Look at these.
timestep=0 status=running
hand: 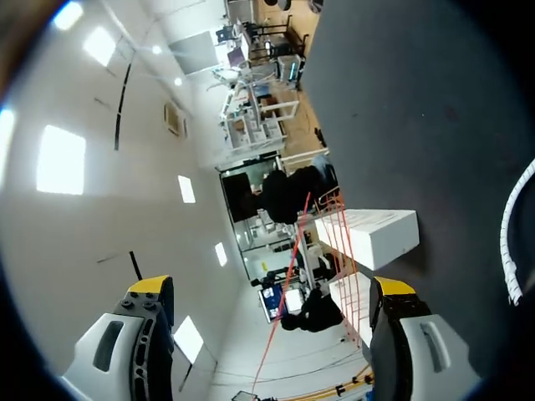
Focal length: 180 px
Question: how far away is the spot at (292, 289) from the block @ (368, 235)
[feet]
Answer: 8.4

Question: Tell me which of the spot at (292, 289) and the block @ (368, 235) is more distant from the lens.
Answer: spot at (292, 289)

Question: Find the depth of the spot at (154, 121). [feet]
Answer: 8.2

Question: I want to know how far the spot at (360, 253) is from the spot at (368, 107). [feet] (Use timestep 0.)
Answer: 0.9

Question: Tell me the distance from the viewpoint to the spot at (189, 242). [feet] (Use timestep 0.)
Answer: 10.3

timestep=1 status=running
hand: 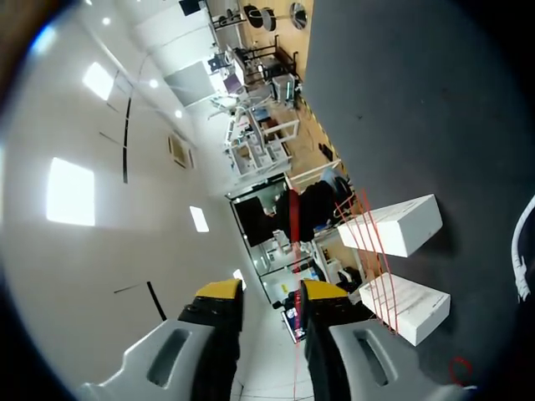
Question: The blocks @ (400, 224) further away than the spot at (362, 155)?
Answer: No

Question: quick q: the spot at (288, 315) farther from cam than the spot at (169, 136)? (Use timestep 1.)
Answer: No

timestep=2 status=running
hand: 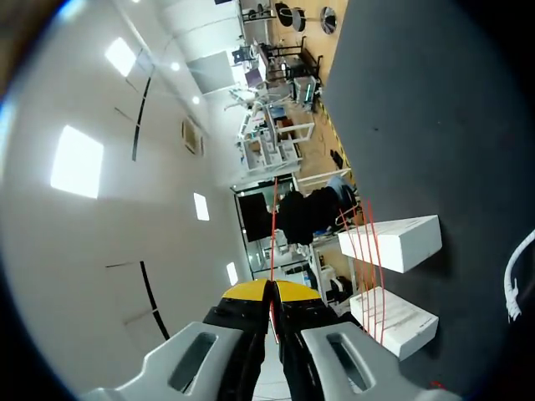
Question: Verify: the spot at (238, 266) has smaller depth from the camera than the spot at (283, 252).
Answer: No

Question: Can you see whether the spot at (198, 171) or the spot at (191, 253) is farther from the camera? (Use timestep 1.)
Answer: spot at (198, 171)

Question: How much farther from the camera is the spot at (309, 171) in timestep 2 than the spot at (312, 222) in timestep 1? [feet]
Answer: 8.6

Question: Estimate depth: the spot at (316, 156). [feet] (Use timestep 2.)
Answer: 10.9

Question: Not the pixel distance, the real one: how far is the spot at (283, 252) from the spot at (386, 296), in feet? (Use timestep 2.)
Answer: 10.3

